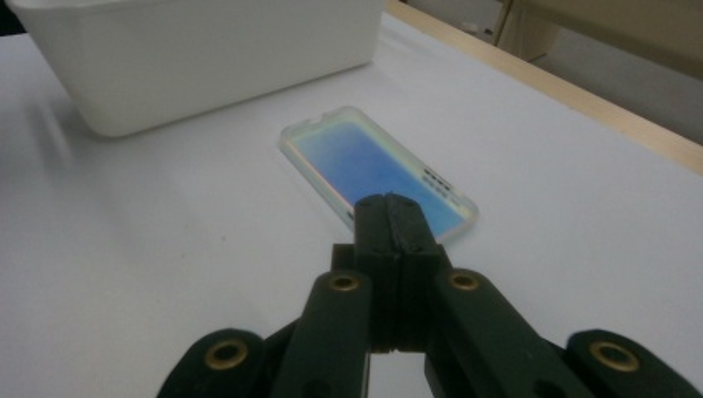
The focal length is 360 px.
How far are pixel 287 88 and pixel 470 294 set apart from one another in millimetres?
300

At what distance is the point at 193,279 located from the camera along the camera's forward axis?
0.647 ft

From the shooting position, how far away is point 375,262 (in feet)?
0.248

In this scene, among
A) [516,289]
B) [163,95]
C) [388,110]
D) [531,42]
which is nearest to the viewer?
[516,289]

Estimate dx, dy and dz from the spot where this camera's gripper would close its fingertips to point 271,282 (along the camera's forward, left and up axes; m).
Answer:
(0.087, 0.053, -0.040)

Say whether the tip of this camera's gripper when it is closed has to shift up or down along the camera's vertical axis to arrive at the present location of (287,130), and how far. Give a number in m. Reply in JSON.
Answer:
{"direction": "up", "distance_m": 0.060}

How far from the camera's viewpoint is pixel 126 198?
23.2 cm

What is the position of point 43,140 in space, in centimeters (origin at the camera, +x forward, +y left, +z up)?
(26.1, 22.4, 4.3)

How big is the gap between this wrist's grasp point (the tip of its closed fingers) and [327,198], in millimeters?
134

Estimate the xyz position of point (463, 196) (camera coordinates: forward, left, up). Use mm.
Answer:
(254, -79, 2)

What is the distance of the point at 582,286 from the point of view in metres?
0.211

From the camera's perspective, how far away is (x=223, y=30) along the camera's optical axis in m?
0.258

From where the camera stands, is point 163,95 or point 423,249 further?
point 163,95

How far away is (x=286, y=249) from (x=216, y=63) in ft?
0.516

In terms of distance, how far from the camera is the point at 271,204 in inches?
9.34

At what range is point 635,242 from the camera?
9.26 inches

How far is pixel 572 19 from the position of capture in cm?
135.8

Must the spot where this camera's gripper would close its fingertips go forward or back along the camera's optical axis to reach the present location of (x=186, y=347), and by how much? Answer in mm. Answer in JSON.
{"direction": "forward", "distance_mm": 61}

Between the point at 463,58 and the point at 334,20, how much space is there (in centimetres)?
16.4

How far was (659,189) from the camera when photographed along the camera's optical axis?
27.2cm

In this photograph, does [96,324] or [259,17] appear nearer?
[96,324]

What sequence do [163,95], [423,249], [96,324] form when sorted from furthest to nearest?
1. [163,95]
2. [96,324]
3. [423,249]

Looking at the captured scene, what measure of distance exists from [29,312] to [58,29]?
0.159 m

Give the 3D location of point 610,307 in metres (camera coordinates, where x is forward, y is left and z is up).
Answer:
(0.203, -0.148, -0.062)

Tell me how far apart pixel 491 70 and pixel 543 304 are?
271mm

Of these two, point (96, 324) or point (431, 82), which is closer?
point (96, 324)

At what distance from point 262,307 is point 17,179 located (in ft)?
0.629
